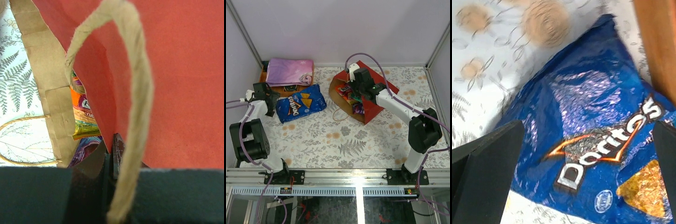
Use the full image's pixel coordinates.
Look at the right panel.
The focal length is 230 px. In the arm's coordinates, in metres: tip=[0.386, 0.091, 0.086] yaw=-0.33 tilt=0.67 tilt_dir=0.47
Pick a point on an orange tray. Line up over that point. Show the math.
Orange tray: pixel (657, 38)
Spot straight below the gripper: (557, 92)
Error right in the image ≈ 0.100 m
Error up in the image ≈ 0.035 m
Image right, in the arm's axes = (cos(yaw), sin(yaw)) = (cos(-0.33), sin(-0.33)) = (0.946, -0.324)
Image up, in the arm's axes = (-sin(yaw), cos(yaw)) = (0.324, 0.946)
Move = error right * image right + error up * image up = 0.100 * (0.946, -0.324) + 0.035 * (0.324, 0.946) = (0.106, 0.001) m
Target = tip + move = (0.386, 0.091) + (0.106, 0.001) = (0.492, 0.092) m
Distance to move = sqrt(0.106^2 + 0.001^2) = 0.106 m
Lined up already (within 0.02 m)? 0.106 >= 0.02, so no
